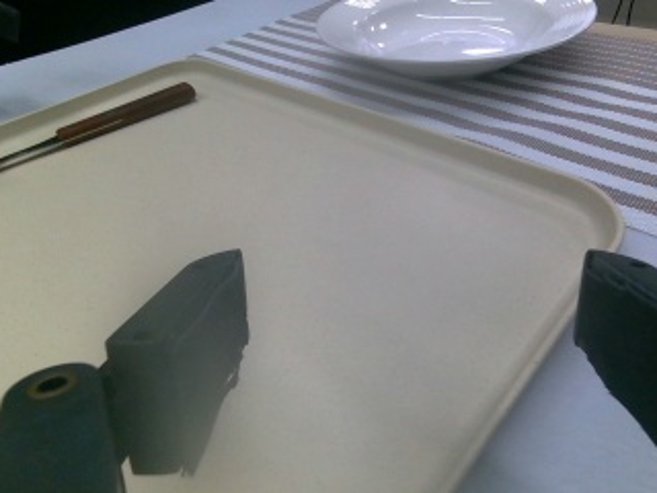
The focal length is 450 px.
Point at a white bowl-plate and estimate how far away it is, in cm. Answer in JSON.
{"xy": [430, 38], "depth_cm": 38.1}
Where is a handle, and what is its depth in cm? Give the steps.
Location: (171, 97)
Edge pixels: (59, 139), (194, 89)
Apparent span = sqrt((194 - 59)^2 + (139 - 89)^2) = 144 px
Actual span ≈ 9.6 cm
Distance from the camera = focal length * actual span / apparent span = 450 * 9.6 / 144 = 30.0 cm
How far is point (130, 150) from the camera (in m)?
0.292
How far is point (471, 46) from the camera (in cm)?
35.9
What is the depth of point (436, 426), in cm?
13.7
